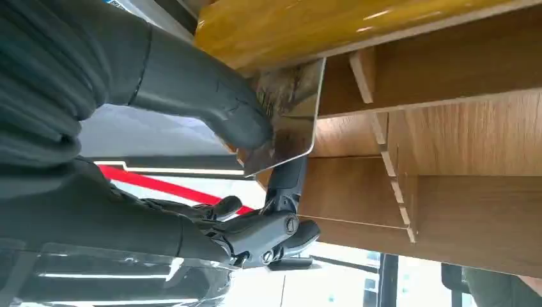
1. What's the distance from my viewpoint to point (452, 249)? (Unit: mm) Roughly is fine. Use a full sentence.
The z-distance from the camera to point (452, 249) is 218 mm.
